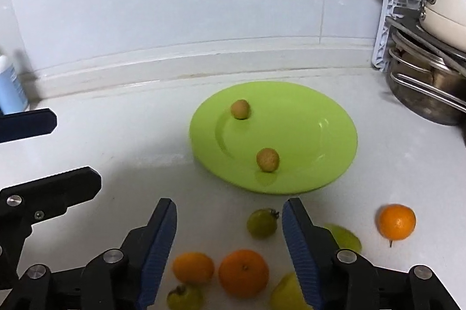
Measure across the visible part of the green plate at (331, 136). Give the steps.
Actual size ≈ 21.9 cm
Edges: (188, 132), (357, 143)
Size in pixels = √((357 − 188)² + (143 − 132)²) = 169 px
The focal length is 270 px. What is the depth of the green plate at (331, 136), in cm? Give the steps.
Distance from the camera = focal length × actual size ÷ size in pixels = 270 × 21.9 ÷ 169 = 35.0 cm
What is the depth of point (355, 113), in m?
0.40
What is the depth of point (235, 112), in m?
0.38
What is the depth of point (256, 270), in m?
0.20
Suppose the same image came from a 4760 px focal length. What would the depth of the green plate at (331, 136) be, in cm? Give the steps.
Distance from the camera = focal length × actual size ÷ size in pixels = 4760 × 21.9 ÷ 169 = 616.8 cm
